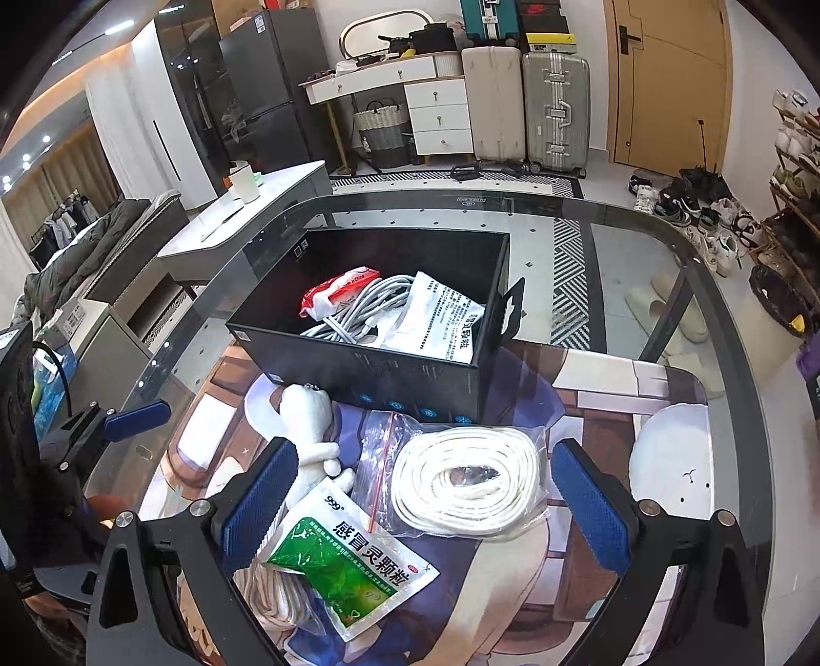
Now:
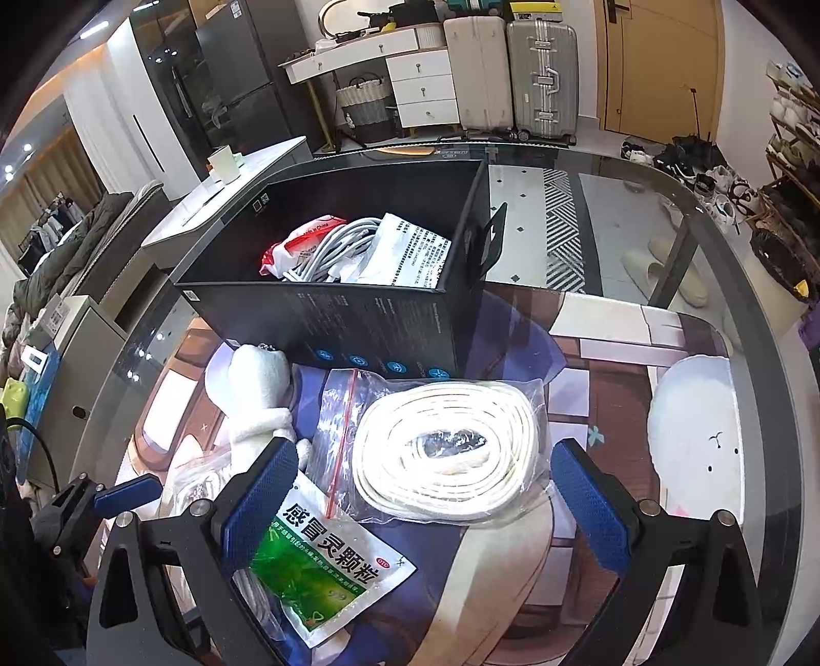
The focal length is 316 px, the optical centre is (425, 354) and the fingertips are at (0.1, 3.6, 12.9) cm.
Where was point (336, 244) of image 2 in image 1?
[373, 297]
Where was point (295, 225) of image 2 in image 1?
[334, 273]
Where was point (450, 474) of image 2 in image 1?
[471, 499]
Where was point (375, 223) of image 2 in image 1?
[409, 281]
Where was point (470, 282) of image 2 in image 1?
[492, 349]
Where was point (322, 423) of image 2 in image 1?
[364, 456]
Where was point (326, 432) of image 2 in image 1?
[369, 463]
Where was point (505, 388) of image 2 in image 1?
[515, 433]
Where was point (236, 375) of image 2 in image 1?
[287, 412]
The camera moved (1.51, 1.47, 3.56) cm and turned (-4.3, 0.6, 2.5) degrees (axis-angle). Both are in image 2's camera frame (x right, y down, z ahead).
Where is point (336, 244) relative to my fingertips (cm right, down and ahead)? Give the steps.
Match in image 1: (373, 297)
Lens distortion: too large to triangulate
Depth by eye ≈ 19.5 cm
Right of the camera ≈ -5.9 cm
Down from the camera ≈ -7.4 cm
From the fingertips = (right, down, depth) − fingertips = (-5.9, -7.4, 19.5) − (0.1, 3.6, 12.9) = (-6.0, -11.0, 6.6) cm
Is that point where the fingertips would close? no
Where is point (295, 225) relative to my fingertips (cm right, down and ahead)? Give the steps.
Match in image 1: (334, 273)
Lens distortion: too large to triangulate
Depth by eye ≈ 23.1 cm
Right of the camera ≈ -10.8 cm
Down from the camera ≈ -10.8 cm
From the fingertips = (right, down, depth) − fingertips = (-10.8, -10.8, 23.1) − (0.1, 3.6, 12.9) = (-10.9, -14.4, 10.2) cm
Is that point where the fingertips would close? no
